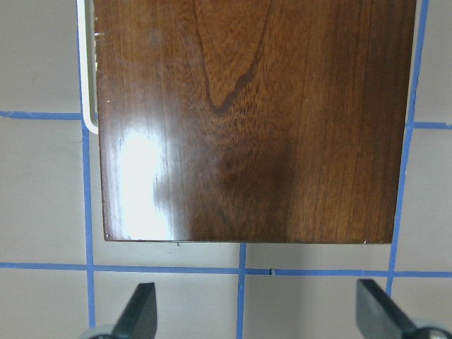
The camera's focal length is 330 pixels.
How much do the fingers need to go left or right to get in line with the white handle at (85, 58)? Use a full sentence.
Laterally, the white handle at (85, 58) lies away from the gripper tips by 15.2 centimetres to the left.
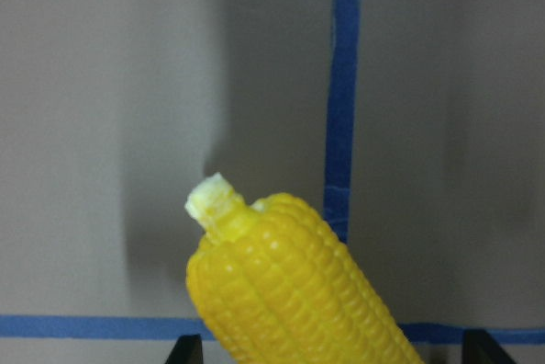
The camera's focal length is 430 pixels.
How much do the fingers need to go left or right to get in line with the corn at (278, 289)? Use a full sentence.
Laterally, the corn at (278, 289) lies away from the gripper tips by 1.7 centimetres to the left.
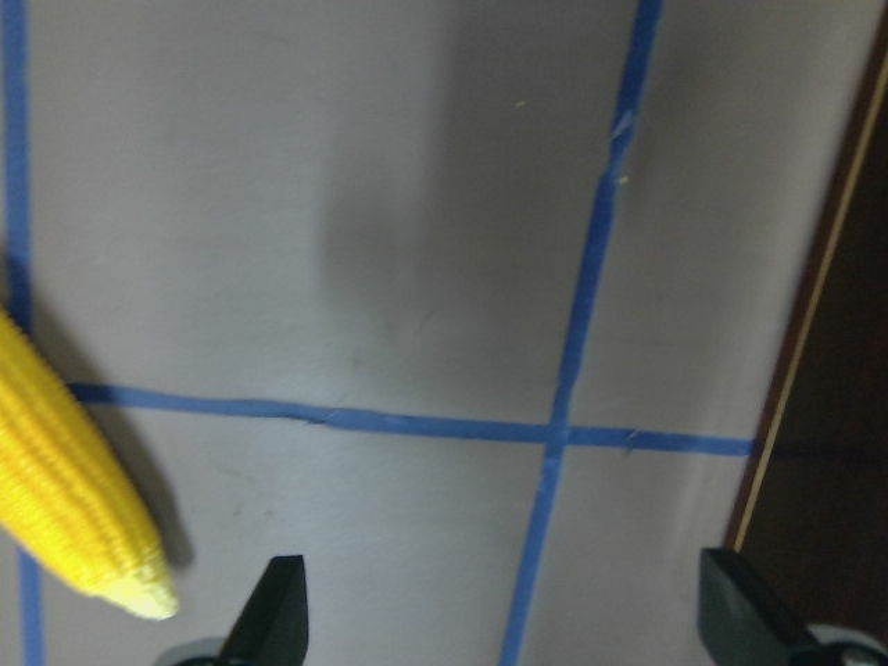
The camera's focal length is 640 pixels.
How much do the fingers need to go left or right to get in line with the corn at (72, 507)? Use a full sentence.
Laterally, the corn at (72, 507) lies away from the gripper tips by 16.1 centimetres to the left.
